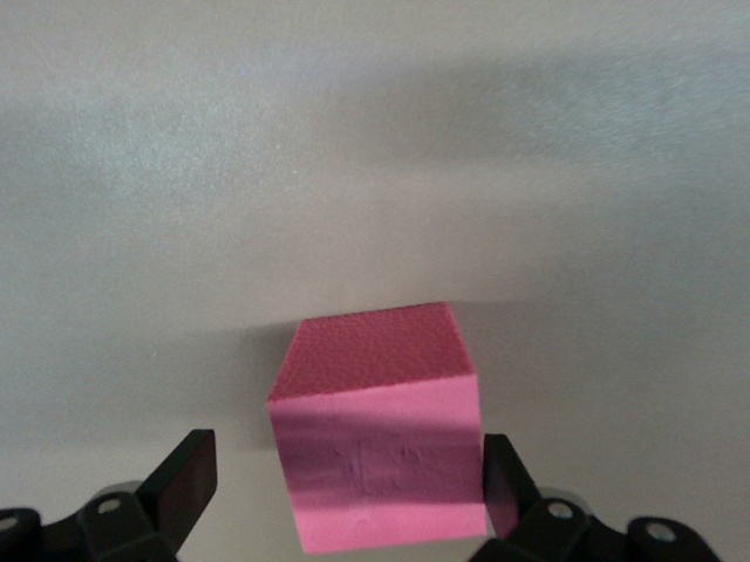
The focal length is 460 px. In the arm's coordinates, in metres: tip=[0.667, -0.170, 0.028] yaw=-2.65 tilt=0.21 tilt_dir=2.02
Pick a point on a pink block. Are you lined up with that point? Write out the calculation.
Pink block: pixel (382, 438)
Spot straight below the gripper: (350, 457)
Offset right in the image ~ 0.013 m
Offset up in the image ~ 0.026 m
Image right, in the arm's axes = (cos(yaw), sin(yaw)) = (cos(-2.65), sin(-2.65)) = (-0.882, -0.472)
Image up, in the arm's axes = (-sin(yaw), cos(yaw)) = (0.472, -0.882)
Move = offset right * image right + offset up * image up = 0.013 * (-0.882, -0.472) + 0.026 * (0.472, -0.882) = (0.001, -0.029) m
Target = tip + move = (0.667, -0.170) + (0.001, -0.029) = (0.668, -0.199) m
Length of the move = sqrt(0.001**2 + (-0.029)**2) = 0.029 m
Lined up (within 0.02 m)? 0.029 >= 0.02, so no
